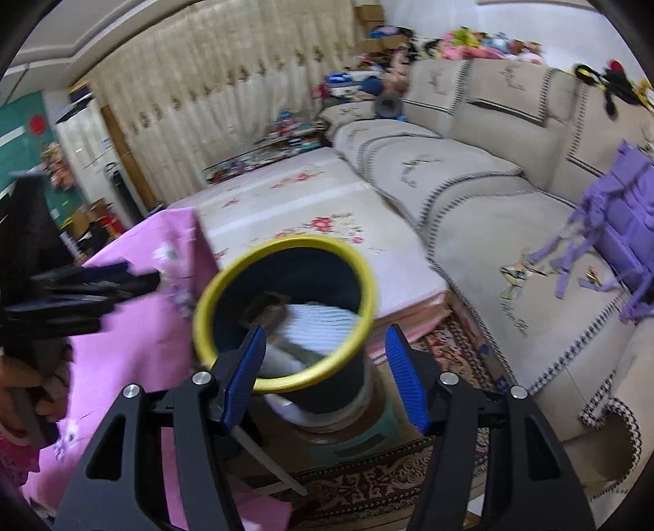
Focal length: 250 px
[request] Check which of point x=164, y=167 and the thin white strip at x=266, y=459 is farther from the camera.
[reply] Point x=164, y=167 is deeper.
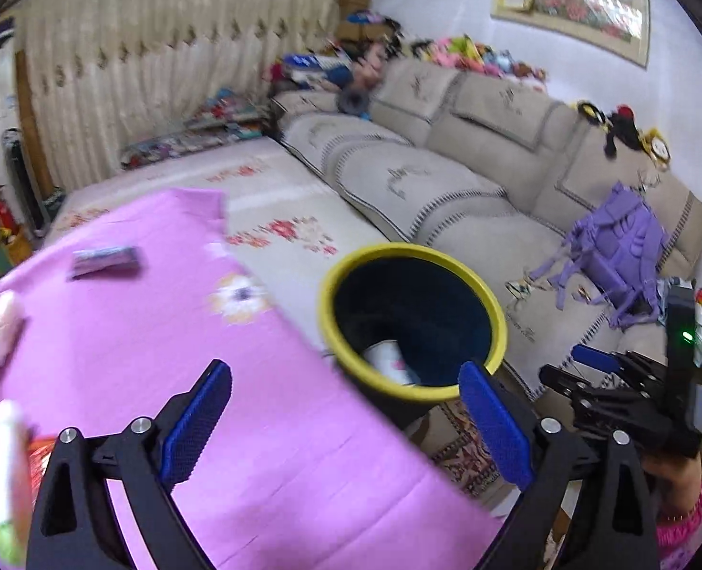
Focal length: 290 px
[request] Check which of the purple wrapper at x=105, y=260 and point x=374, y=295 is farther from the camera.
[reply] Point x=374, y=295 is deeper.
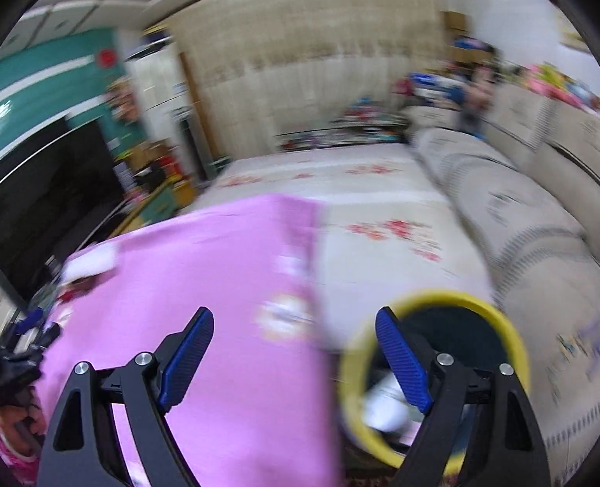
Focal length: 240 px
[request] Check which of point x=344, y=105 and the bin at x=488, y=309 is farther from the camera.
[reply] Point x=344, y=105 is deeper.
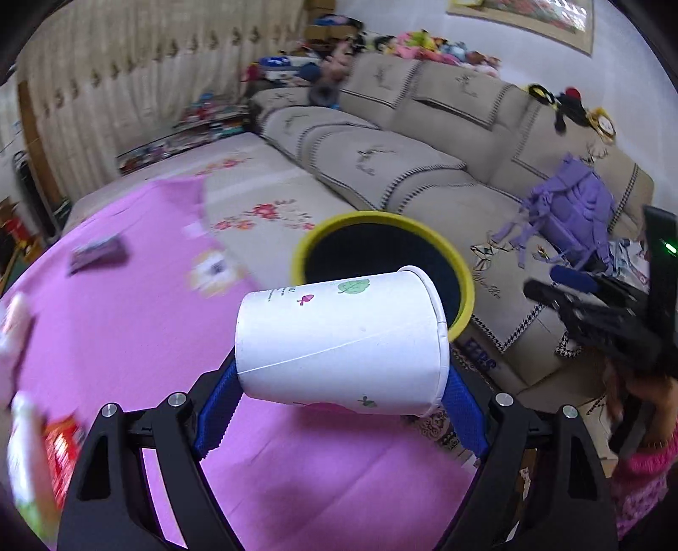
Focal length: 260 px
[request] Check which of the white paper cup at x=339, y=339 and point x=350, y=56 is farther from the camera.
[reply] Point x=350, y=56 is deeper.
